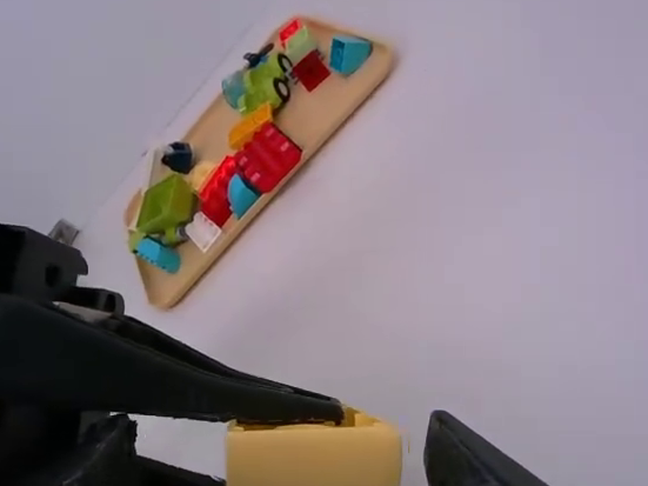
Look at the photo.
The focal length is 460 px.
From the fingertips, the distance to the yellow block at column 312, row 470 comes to 1.0 cm.
